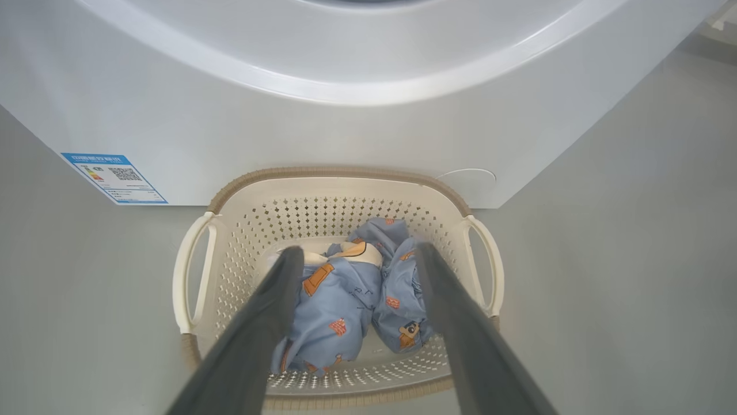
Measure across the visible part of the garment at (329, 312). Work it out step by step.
Real span ≈ 13.3 cm
Edge pixels: (311, 371), (352, 243)
Span in the image = √((352 − 311)² + (371 − 243)²) = 134 px
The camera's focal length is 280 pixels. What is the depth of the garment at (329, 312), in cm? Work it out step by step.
Depth = focal length × real span ÷ span in the image = 280 × 13.3 ÷ 134 = 27.8 cm
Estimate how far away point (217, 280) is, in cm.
27.5
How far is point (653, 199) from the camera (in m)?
0.60
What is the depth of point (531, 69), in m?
0.24
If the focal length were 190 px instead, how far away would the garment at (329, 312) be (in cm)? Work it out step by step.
Depth = focal length × real span ÷ span in the image = 190 × 13.3 ÷ 134 = 18.9 cm
